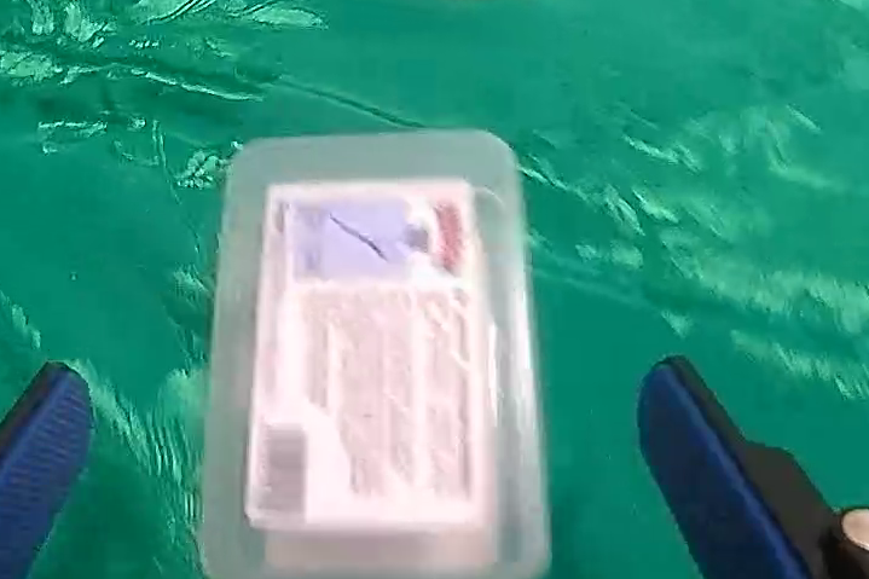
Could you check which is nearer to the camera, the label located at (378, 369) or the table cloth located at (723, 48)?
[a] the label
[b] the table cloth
a

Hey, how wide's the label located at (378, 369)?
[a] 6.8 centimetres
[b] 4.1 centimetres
b

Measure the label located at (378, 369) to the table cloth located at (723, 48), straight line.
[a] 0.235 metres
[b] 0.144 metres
b

